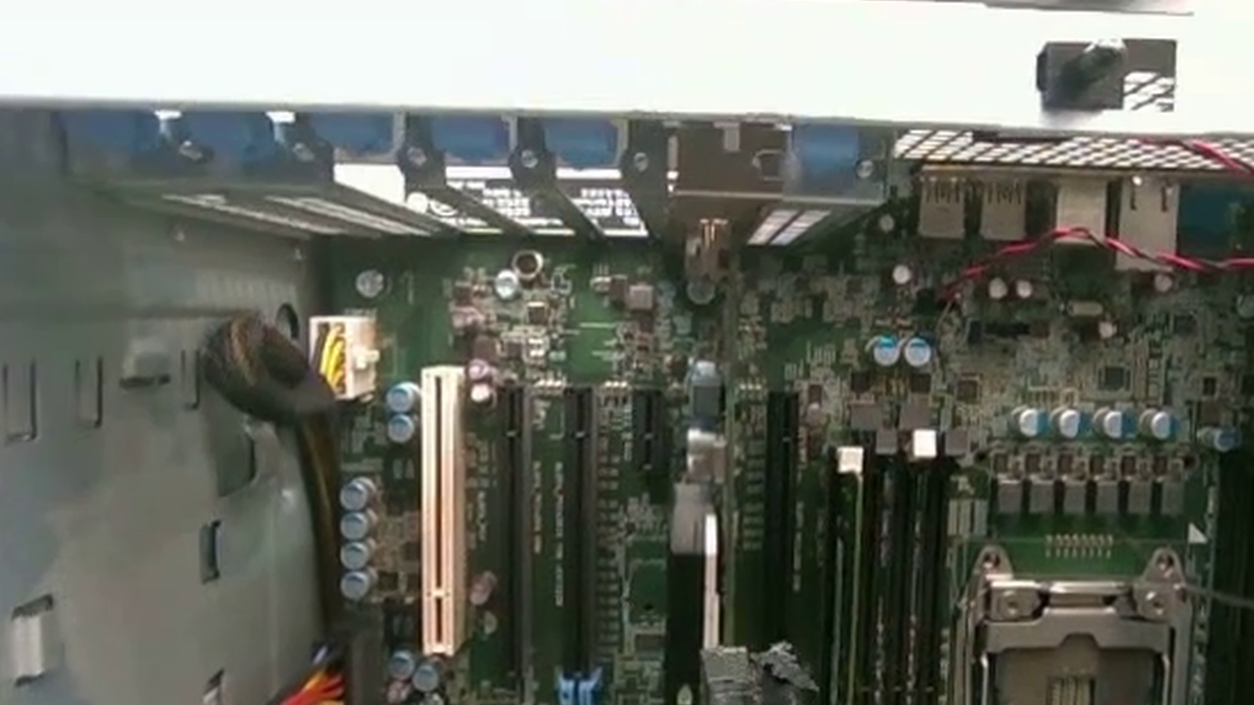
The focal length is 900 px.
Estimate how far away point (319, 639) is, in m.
0.280
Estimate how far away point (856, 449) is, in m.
0.260
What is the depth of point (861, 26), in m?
0.122
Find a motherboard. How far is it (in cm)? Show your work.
Pixel: (909, 454)
Endpoints: (347, 479), (1217, 496)
Apparent span = √((1217 - 347)² + (496 - 479)²) = 870 px
Actual span ≈ 27.2 cm
Distance = focal length · actual span / apparent span = 900 · 27.2 / 870 = 28.1 cm
